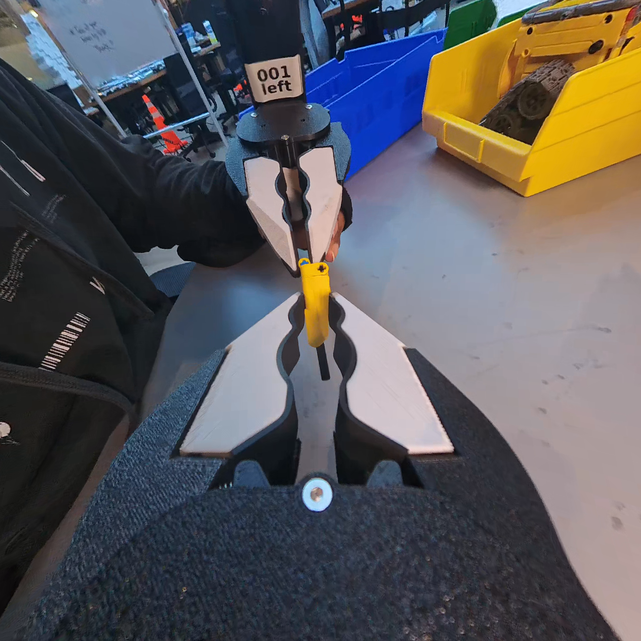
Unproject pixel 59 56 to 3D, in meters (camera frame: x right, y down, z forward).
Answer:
(-2.816, -2.852, 2.907)

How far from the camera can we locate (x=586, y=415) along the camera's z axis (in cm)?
15.5

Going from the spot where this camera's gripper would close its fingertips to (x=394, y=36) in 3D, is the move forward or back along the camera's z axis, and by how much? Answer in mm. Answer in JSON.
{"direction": "forward", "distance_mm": 1544}

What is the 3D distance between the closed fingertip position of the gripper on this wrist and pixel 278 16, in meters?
0.173

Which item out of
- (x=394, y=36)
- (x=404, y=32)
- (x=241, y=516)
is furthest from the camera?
(x=394, y=36)

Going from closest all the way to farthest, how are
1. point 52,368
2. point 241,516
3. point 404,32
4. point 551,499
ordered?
point 241,516, point 551,499, point 52,368, point 404,32

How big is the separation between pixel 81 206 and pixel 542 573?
382 millimetres

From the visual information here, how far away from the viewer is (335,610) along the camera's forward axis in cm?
3.9

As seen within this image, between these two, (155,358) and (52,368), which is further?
(155,358)

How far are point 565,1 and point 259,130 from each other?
1.053 feet

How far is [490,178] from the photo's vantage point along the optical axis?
0.318 m

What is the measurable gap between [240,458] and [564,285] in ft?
0.855

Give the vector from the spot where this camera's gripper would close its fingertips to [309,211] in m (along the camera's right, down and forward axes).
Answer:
(-0.007, -0.053, 0.014)

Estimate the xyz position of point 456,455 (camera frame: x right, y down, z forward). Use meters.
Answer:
(0.032, 0.031, 0.062)

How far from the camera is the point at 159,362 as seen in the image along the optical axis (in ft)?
0.935

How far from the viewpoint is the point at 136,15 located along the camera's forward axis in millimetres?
1898

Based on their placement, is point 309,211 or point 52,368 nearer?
point 309,211

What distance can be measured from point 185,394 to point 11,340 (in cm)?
19.7

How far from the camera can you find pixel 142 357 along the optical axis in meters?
0.269

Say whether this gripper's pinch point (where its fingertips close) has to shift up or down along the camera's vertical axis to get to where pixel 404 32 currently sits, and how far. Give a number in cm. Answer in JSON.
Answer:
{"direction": "up", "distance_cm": 166.8}

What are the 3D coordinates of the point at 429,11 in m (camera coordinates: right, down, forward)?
(0.618, -1.755, 1.526)

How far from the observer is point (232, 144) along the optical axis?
20.6cm

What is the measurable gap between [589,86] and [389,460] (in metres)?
0.316

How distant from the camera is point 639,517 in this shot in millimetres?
126

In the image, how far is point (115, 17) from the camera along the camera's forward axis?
1901mm

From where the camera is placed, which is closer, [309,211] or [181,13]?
[309,211]

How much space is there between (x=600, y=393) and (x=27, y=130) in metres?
0.480
